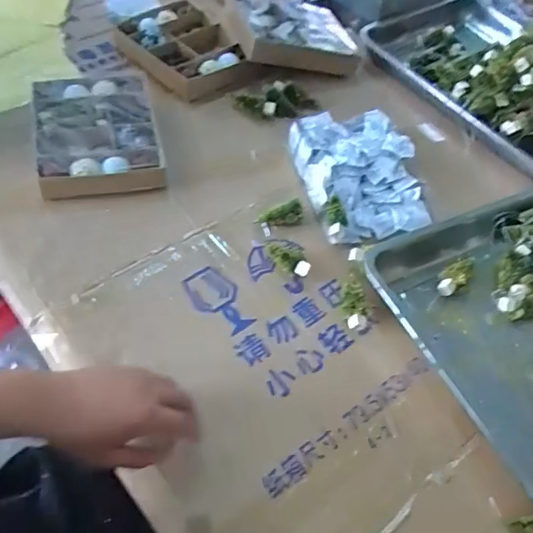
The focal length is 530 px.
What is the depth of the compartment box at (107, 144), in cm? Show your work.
Opposite edges: (34, 137), (158, 138)
Actual size ≈ 18.2 cm
Size in pixels = √((158 - 34)² + (138 - 137)²) = 124 px
Depth = focal length × actual size / size in pixels = 530 × 18.2 / 124 = 77.8 cm
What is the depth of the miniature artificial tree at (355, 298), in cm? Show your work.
Opposite edges: (348, 273), (367, 328)
Actual size ≈ 7.2 cm
Size in pixels = √((367 - 348)² + (328 - 273)²) = 58 px
Depth = focal length × actual size / size in pixels = 530 × 7.2 / 58 = 65.8 cm
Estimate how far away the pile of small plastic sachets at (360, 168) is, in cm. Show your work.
Opposite edges: (326, 111), (359, 242)
Actual size ≈ 19.8 cm
Size in pixels = √((359 - 326)² + (242 - 111)²) = 135 px
Depth = focal length × actual size / size in pixels = 530 × 19.8 / 135 = 77.7 cm
